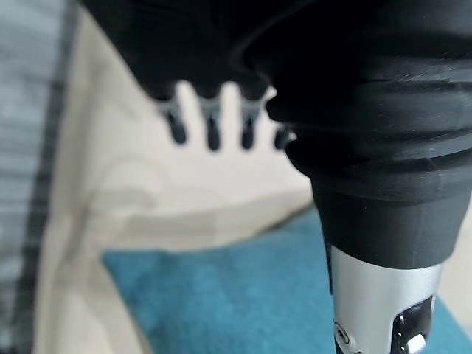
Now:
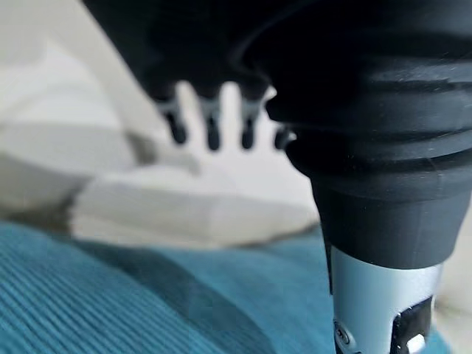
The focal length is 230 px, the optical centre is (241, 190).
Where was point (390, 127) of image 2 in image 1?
on the gripper
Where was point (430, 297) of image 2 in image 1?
on the gripper
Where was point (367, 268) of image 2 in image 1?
on the gripper
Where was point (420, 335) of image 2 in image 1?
on the gripper
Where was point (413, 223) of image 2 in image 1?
on the gripper
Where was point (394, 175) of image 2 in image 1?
on the gripper
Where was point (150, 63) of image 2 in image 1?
on the gripper
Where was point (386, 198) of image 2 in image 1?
on the gripper
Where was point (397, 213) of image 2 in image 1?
on the gripper
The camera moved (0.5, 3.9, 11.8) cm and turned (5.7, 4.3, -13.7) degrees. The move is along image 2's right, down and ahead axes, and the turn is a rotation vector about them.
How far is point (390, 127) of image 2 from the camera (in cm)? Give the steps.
Same point in image 1: it moves with the camera, so can't triangulate
Depth by eye ~ 5.1 cm
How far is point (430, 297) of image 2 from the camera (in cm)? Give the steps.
Same point in image 1: it moves with the camera, so can't triangulate
Depth by eye ~ 7.4 cm
